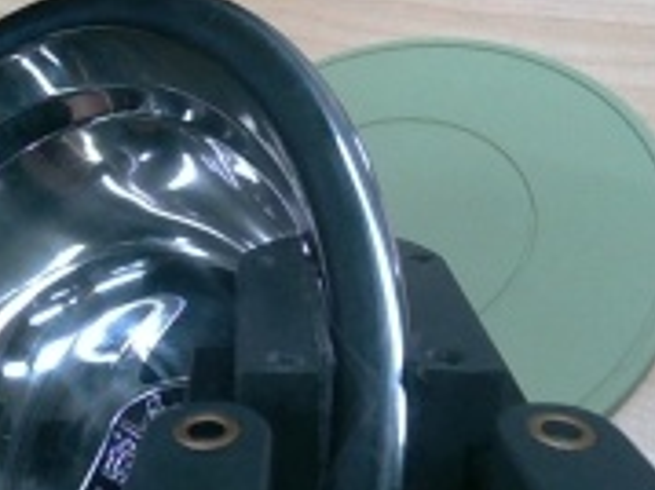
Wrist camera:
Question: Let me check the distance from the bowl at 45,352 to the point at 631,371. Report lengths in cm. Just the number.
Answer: 13.6

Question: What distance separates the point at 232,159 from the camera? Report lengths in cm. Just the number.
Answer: 14.2

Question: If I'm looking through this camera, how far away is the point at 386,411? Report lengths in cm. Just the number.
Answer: 7.9

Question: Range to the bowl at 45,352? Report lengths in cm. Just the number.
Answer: 16.4

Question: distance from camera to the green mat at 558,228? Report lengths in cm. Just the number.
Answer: 22.3

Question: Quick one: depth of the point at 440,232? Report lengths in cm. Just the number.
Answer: 23.2

